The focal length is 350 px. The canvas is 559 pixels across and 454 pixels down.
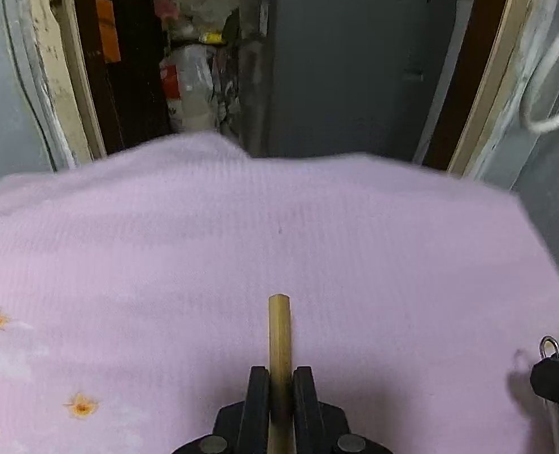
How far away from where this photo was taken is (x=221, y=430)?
8.1cm

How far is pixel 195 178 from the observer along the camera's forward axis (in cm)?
22.1

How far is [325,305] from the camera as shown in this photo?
6.81 inches

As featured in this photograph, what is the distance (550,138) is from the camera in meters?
0.517

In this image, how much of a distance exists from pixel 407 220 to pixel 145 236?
0.535 feet

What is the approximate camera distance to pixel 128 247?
18.3cm

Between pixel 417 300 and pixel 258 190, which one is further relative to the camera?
pixel 258 190

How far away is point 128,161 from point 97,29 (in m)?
0.396

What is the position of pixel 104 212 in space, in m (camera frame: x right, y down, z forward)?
(-0.108, -0.013, 0.198)

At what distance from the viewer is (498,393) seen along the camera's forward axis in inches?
5.67

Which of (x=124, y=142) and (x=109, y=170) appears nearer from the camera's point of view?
(x=109, y=170)

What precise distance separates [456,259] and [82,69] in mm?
533

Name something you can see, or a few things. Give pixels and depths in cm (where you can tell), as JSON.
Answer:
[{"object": "wooden stick", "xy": [280, 342]}, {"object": "pink cloth", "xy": [184, 246], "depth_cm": 18.6}]

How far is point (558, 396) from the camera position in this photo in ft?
0.360

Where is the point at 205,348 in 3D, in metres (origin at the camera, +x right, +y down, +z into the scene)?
(-0.035, 0.056, 0.151)

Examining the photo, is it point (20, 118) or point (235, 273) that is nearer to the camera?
point (235, 273)

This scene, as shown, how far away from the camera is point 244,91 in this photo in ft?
3.919

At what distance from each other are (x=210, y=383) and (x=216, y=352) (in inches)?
0.59
